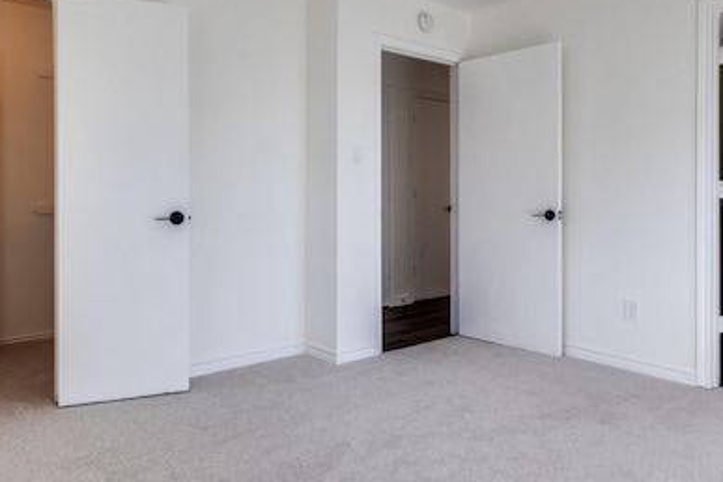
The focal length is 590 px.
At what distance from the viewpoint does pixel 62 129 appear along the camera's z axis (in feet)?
9.67

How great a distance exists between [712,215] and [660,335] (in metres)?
0.76

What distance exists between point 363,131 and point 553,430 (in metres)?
2.11

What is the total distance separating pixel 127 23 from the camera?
9.90 feet

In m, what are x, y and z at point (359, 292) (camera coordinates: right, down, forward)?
(-0.01, 0.33, 3.91)

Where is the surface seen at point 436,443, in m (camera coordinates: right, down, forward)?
(0.32, 0.85, 2.59)

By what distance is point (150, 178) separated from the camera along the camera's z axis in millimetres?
3154

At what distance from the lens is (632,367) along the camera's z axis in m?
3.62

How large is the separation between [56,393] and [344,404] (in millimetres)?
1446

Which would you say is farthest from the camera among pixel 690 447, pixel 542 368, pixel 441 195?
pixel 441 195

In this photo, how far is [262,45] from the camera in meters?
3.73

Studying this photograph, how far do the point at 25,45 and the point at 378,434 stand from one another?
12.3 ft

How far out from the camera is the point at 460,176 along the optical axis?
4469 millimetres

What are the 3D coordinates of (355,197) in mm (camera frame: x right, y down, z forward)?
(-35, -294, 3834)

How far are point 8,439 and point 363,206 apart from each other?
224 centimetres

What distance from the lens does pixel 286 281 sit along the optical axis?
397 centimetres

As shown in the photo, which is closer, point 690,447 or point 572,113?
point 690,447

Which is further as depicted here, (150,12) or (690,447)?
(150,12)

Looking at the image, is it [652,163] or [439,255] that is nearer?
[652,163]

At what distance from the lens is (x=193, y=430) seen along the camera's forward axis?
2749mm

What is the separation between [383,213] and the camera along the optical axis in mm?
5670

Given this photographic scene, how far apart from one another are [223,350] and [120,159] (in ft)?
4.31

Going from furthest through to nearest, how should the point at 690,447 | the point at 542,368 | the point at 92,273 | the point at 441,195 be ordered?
the point at 441,195, the point at 542,368, the point at 92,273, the point at 690,447
